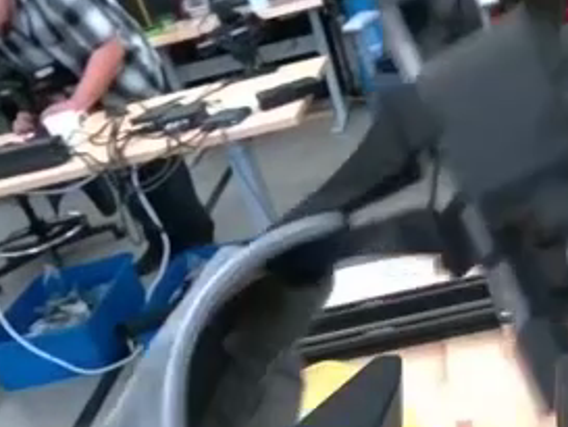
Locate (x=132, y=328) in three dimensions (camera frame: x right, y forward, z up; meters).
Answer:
(-0.541, 2.604, -0.426)

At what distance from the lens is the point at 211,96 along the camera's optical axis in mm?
2313

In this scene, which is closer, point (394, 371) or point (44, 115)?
point (394, 371)

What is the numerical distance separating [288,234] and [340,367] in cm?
30.9

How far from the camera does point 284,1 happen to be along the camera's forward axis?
14.767 feet

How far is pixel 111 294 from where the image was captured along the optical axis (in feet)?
8.92

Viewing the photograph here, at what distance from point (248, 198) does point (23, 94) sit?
3.567 ft

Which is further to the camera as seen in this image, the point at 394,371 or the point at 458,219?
the point at 458,219

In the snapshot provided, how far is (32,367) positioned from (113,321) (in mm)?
326

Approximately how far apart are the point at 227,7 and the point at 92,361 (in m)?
2.70

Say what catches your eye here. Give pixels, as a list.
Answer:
- person (44,38)

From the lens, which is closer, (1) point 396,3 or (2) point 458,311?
(1) point 396,3

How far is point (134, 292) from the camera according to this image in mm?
2805

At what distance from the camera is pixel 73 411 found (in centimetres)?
245.0

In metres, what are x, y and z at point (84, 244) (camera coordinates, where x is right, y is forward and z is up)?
(-0.989, 3.704, -0.170)

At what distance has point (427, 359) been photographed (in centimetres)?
60.7

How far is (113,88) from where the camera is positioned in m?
2.47

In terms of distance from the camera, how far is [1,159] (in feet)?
7.21
